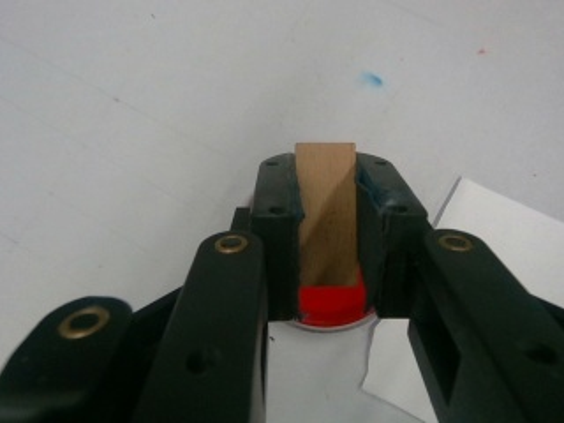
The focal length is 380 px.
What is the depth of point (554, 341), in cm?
5.4
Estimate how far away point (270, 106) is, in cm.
20.0
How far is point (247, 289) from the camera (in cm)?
6.4
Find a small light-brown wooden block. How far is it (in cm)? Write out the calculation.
Pixel: (325, 161)
Edge pixels: (325, 143), (328, 284)
Span in pixels = sqrt((328 - 325)**2 + (284 - 143)**2) = 141 px
Physical span ~ 3.7 cm
Distance = focal length * physical span / span in pixels = 380 * 3.7 / 141 = 10.0 cm
